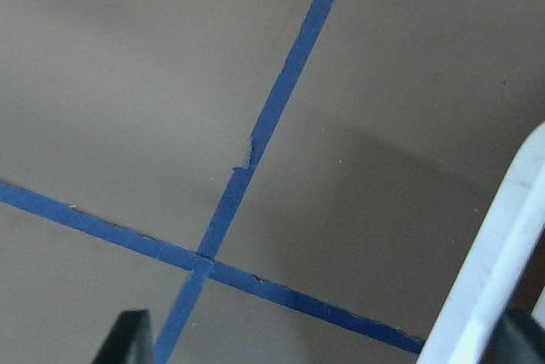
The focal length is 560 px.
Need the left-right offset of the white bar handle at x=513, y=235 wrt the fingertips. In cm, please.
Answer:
Right: 5.2 cm.
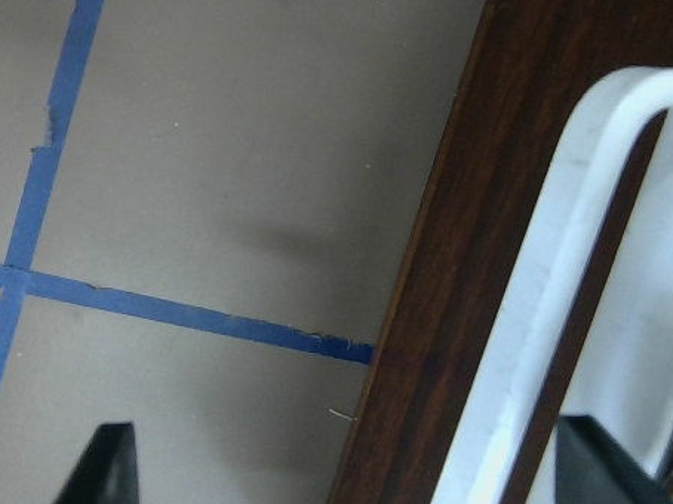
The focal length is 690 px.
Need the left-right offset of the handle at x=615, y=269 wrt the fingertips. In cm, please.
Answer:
Right: 6.3 cm.
